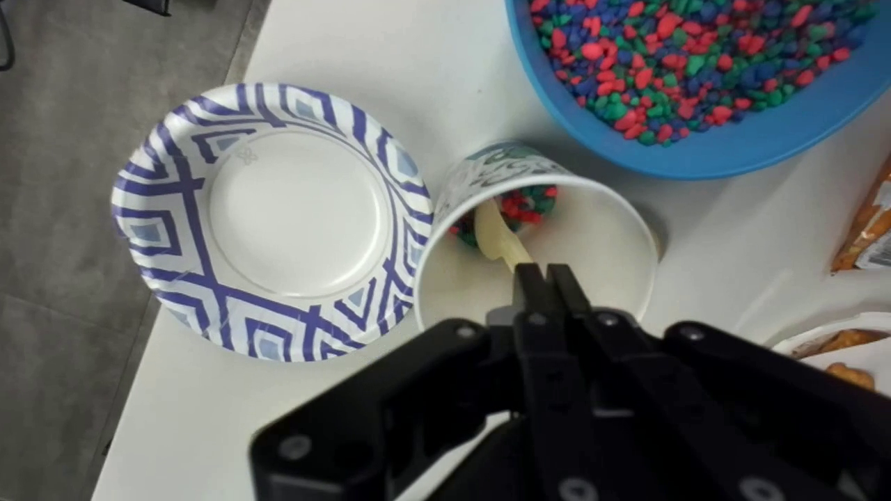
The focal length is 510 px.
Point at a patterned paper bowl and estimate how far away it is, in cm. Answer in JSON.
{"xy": [273, 211], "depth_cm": 28.3}
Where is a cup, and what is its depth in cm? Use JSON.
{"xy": [592, 235], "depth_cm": 24.1}
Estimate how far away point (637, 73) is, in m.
0.23
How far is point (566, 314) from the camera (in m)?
0.14
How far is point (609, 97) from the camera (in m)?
0.23
